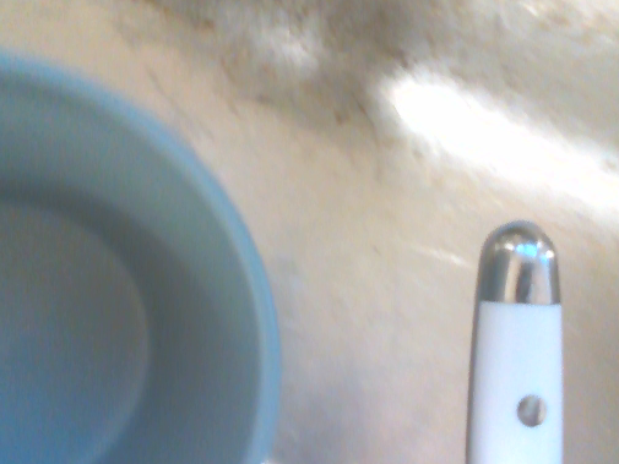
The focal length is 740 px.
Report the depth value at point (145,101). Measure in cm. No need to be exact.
Point (145,101) sits about 20 centimeters away.

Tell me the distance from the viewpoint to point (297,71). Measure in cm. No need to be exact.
That's 21 centimeters.

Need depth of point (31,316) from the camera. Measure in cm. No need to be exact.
18 centimeters or so.

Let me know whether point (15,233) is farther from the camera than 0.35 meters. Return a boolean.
False

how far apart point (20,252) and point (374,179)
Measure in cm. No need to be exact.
Estimated: 10 centimeters.

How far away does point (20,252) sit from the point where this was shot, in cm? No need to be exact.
The depth is 18 centimeters.

